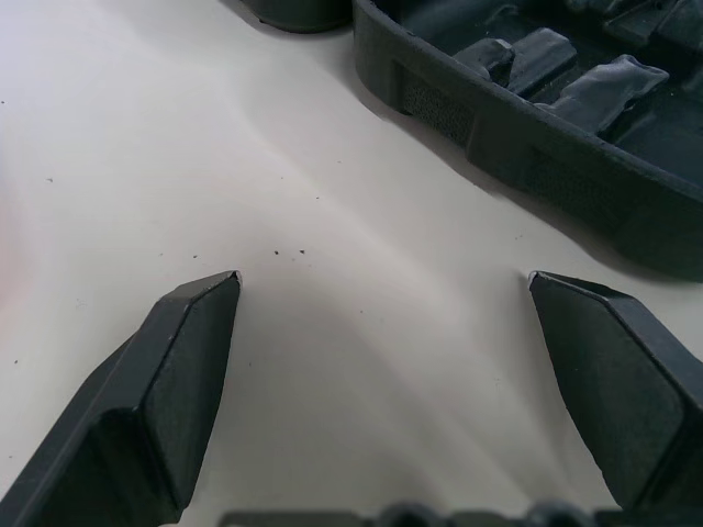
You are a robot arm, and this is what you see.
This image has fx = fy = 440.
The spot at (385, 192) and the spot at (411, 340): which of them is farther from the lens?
spot at (385, 192)
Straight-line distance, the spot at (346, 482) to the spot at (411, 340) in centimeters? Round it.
3
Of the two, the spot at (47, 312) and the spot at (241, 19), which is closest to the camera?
spot at (47, 312)
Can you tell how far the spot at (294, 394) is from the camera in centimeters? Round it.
9
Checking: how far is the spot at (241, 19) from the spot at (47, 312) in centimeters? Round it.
13
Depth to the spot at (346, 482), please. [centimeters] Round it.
9
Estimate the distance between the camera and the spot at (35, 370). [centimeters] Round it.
10
